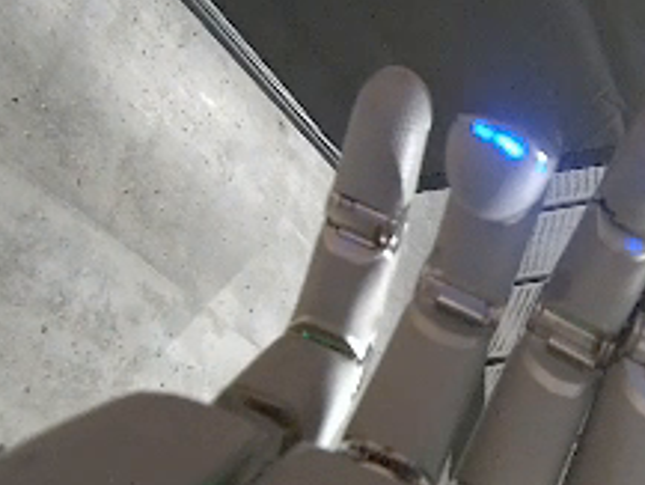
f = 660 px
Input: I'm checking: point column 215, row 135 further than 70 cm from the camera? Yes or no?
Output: Yes
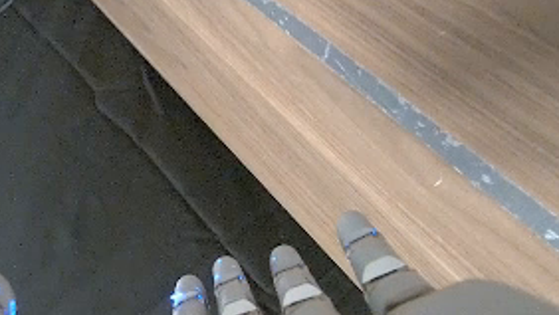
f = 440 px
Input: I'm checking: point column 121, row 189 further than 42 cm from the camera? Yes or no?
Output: Yes
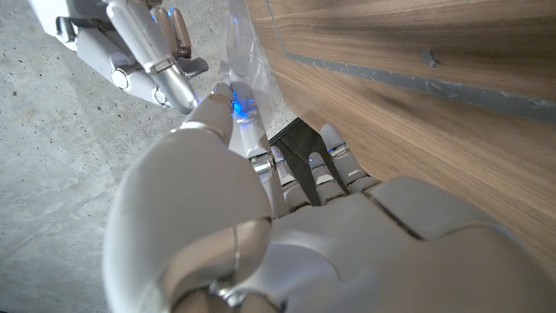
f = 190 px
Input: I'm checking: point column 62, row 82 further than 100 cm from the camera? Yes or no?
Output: No
